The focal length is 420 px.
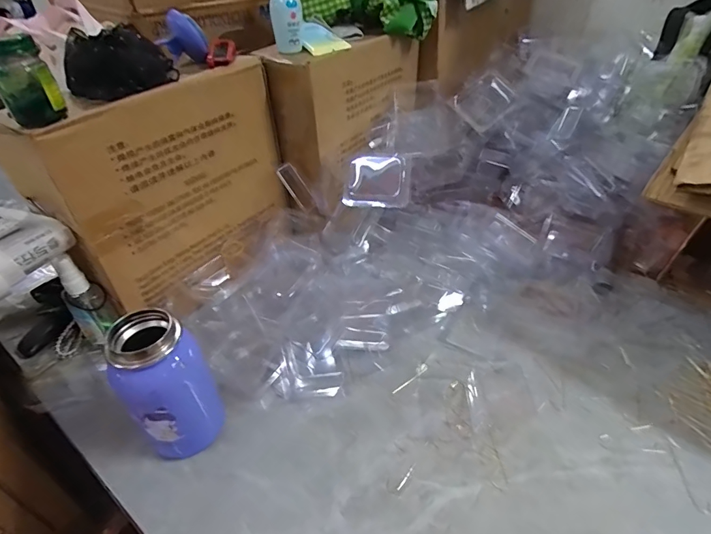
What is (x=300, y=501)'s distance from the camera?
37.3 centimetres

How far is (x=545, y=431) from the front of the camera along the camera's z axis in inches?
16.08

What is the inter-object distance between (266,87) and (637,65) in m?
0.61

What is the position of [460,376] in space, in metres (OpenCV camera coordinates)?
(0.116, 0.121, 0.468)

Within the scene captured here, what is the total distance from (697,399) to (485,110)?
1.503 ft

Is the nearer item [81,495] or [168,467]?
[168,467]

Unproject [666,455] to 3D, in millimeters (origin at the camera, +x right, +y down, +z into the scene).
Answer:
(287, 174, 388)

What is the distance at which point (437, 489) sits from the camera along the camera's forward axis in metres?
0.38

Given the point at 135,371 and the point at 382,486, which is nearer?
the point at 135,371

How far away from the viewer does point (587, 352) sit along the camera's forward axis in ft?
1.58

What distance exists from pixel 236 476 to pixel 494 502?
234 millimetres

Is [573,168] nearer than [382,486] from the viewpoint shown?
No

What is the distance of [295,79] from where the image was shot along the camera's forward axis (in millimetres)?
539

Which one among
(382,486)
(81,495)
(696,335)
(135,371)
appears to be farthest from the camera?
(81,495)

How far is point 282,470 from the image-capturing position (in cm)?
39.7

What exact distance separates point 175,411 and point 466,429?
0.27 meters

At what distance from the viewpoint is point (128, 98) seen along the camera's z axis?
42.1 cm

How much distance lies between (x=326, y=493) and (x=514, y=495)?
16.4 cm

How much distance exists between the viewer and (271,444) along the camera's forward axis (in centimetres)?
41.9

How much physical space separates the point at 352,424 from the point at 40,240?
361mm

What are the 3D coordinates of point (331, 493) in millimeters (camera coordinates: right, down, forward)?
(-21, 202, 376)

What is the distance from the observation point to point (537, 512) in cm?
35.5

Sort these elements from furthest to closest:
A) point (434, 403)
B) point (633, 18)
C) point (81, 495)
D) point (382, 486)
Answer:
1. point (633, 18)
2. point (81, 495)
3. point (434, 403)
4. point (382, 486)
